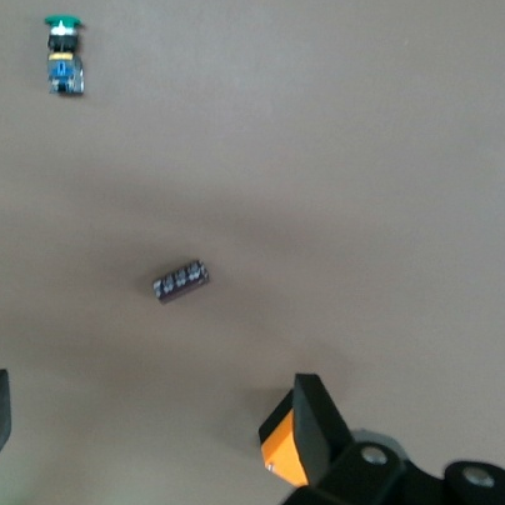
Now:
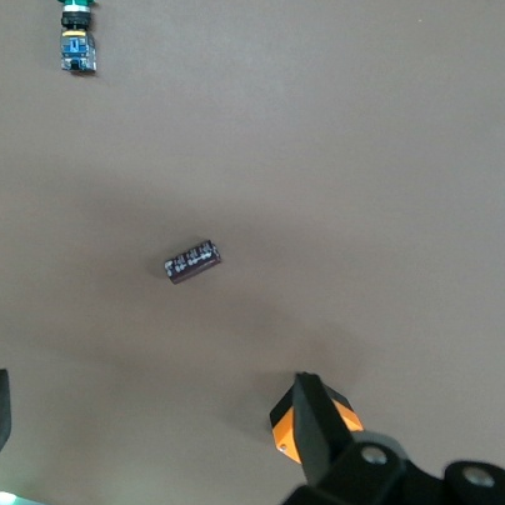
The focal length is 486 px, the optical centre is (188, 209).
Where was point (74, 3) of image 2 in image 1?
[61, 25]
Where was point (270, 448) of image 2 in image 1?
[259, 465]
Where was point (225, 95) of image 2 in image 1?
[213, 116]
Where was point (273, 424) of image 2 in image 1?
[262, 439]
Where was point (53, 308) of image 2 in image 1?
[42, 327]
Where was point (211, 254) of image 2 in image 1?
[200, 274]
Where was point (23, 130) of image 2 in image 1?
[11, 151]
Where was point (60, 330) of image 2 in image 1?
[50, 349]
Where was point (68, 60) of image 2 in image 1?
[55, 83]
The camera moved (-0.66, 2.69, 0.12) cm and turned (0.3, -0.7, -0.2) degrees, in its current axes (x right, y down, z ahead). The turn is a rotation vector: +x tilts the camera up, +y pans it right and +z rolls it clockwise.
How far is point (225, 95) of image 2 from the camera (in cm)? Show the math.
In image 1: (213, 116)
Lens distortion: small
Corrected for the turn = (213, 116) rotated by (-0.3, 0.7, 0.2) degrees = (219, 119)
Disparity in y = 119 - 95 = 24 px
Pixels from centre = 119 - 209 = -90 px
Depth = (focal length * move down - pixels from centre * move ahead) / disparity = (486 * 2.69 - (-90) * 0.12) / 24 = (1307.34 - (-10.8)) / 24 = 1318.14 / 24 = 54.9 cm
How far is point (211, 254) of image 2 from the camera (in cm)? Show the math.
In image 1: (200, 274)
Lens distortion: small
Corrected for the turn = (200, 274) rotated by (-0.3, 0.7, 0.2) degrees = (206, 277)
Disparity in y = 277 - 254 = 23 px
Pixels from centre = 277 - 209 = 68 px
Depth = (focal length * move down - pixels from centre * move ahead) / disparity = (486 * 2.69 - 68 * 0.12) / 23 = (1307.34 - 8.16) / 23 = 1299.18 / 23 = 56.5 cm
